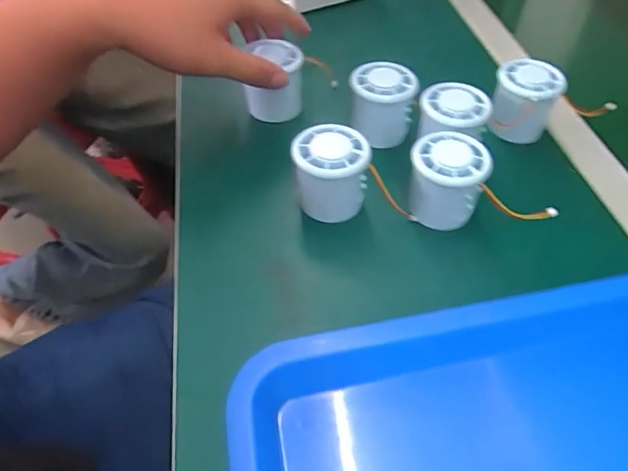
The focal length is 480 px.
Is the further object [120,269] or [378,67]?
[120,269]

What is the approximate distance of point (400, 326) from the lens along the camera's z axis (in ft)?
0.931

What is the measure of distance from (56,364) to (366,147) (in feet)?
1.092

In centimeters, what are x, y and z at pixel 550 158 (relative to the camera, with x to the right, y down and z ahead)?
(21.8, -7.1, 42.5)

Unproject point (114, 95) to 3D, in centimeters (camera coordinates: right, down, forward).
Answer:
(-35.3, -25.1, 88.7)

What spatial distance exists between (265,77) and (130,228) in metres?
0.559

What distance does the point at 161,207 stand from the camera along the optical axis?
1202mm

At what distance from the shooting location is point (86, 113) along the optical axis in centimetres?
89.9

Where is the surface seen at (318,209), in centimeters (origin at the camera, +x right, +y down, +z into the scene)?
(0.4, -2.1, 37.3)

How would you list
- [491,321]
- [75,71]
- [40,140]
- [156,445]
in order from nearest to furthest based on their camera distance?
[491,321], [75,71], [156,445], [40,140]

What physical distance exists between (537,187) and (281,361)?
0.278 meters

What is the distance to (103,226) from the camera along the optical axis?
0.845 m

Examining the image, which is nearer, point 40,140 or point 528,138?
point 528,138

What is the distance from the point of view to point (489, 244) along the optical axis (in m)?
0.372

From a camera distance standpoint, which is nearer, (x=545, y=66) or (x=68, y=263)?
(x=545, y=66)

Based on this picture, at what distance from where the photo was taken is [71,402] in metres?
0.415

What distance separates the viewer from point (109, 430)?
1.347 feet

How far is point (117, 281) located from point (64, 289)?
0.392ft

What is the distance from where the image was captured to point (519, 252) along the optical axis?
368 millimetres

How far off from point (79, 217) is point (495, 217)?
0.698m

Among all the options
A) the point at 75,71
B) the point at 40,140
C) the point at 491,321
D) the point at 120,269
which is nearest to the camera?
the point at 491,321

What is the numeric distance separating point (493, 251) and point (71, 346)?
0.386 metres

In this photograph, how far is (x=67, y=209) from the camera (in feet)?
2.679
